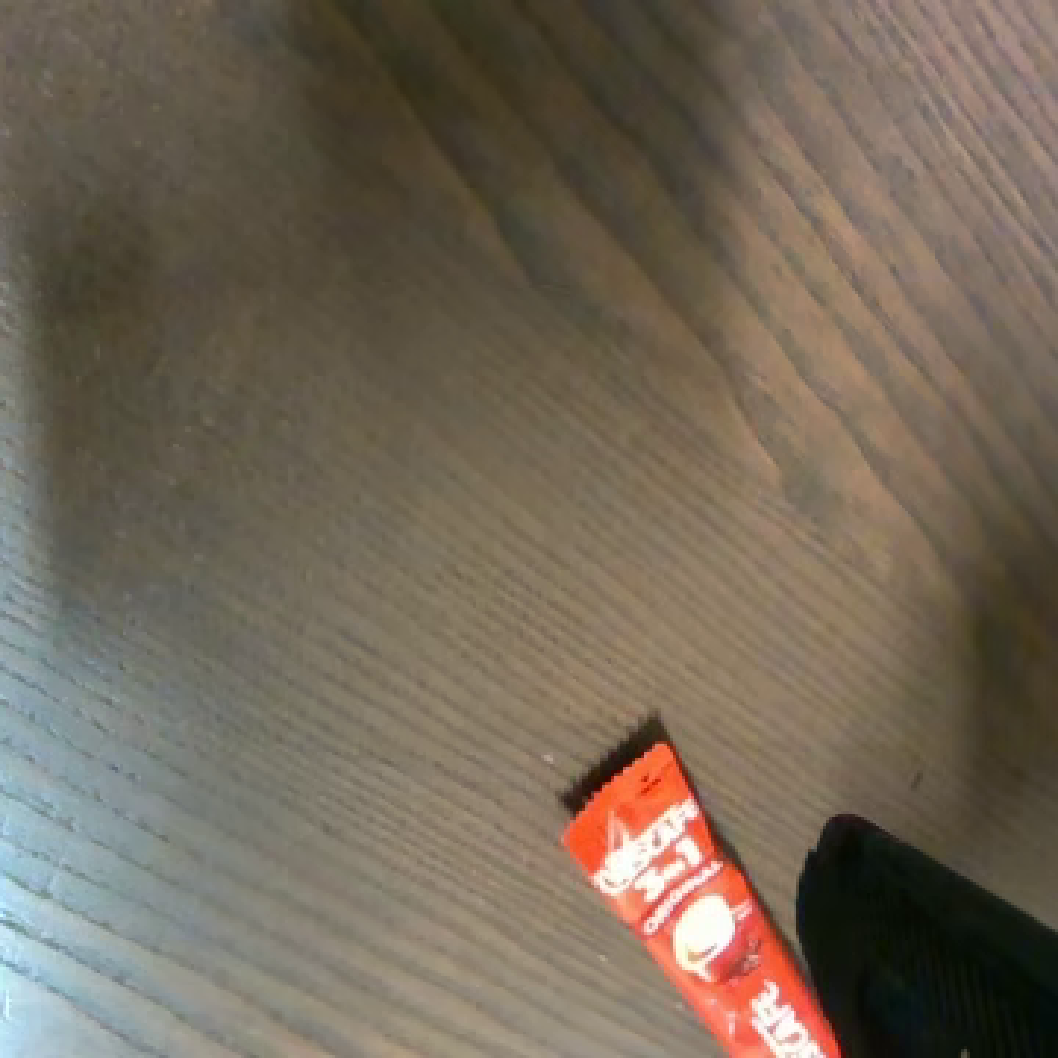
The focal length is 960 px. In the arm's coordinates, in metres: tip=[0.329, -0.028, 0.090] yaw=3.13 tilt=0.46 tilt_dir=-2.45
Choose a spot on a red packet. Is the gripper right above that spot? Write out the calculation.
Red packet: pixel (639, 841)
Spot straight below the gripper: (203, 618)
Gap right in the image ~ 0.105 m
Gap up in the image ~ -0.064 m
Image right, in the arm's axes = (cos(yaw), sin(yaw)) = (cos(3.13), sin(3.13)) = (-1.000, 0.012)
Image up, in the arm's axes = (-sin(yaw), cos(yaw)) = (-0.012, -1.000)
Move = gap right * image right + gap up * image up = 0.105 * (-1.000, 0.012) + (-0.064) * (-0.012, -1.000) = (-0.104, 0.065) m
New position = tip + move = (0.329, -0.028) + (-0.104, 0.065) = (0.225, 0.037) m
Length of the move = sqrt((-0.104)**2 + 0.065**2) = 0.123 m
Lined up (within 0.02 m)? 0.123 >= 0.02, so no
